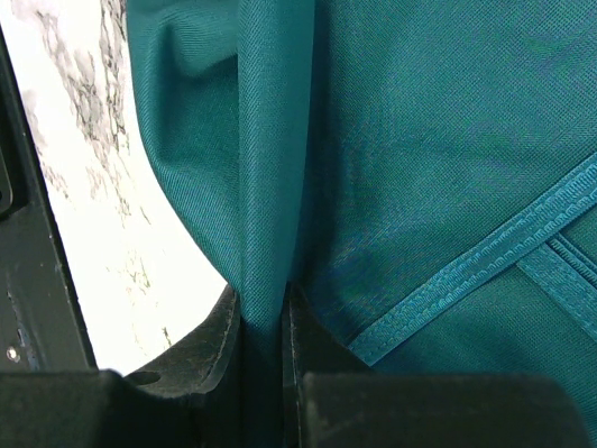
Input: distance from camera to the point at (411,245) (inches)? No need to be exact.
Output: 5 in
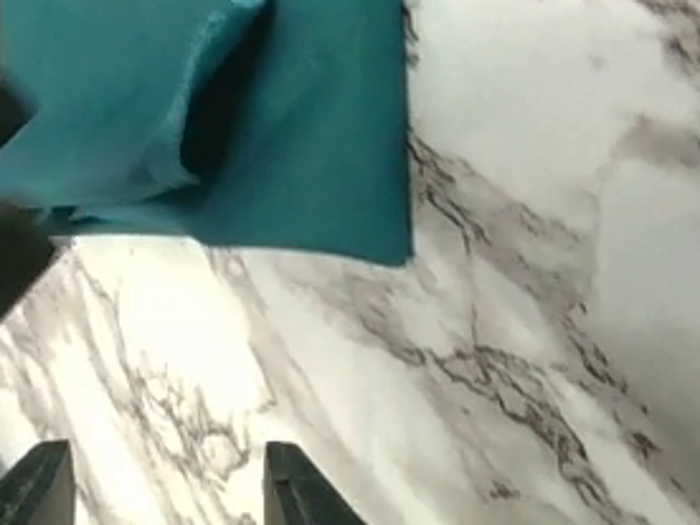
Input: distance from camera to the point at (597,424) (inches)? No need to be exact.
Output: 6 in
